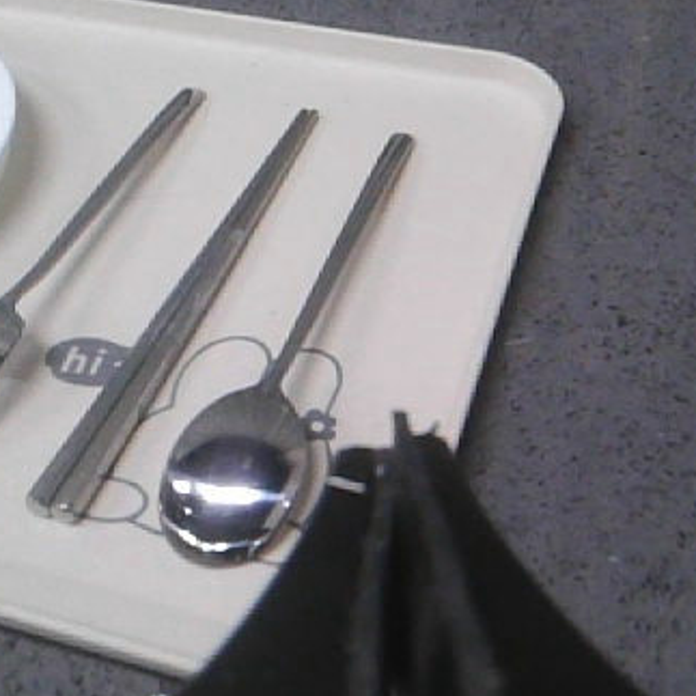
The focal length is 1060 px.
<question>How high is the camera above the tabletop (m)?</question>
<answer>0.237</answer>
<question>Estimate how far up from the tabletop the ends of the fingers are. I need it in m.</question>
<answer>0.136</answer>
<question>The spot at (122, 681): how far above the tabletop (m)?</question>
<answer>0.000</answer>
